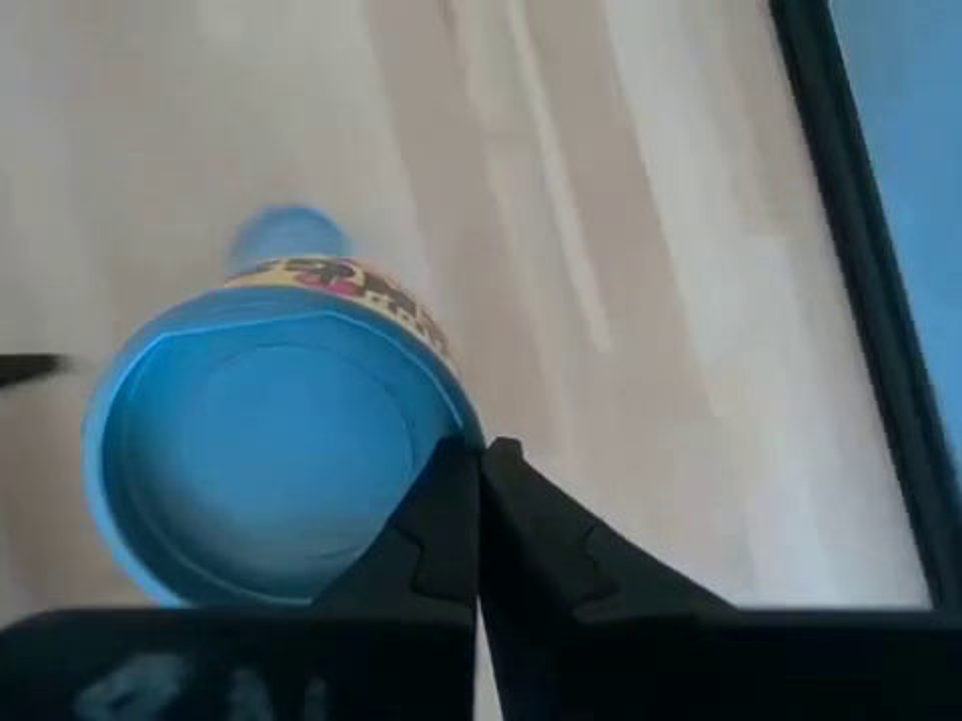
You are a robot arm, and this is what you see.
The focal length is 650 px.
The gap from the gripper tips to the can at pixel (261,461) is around 37 millimetres.
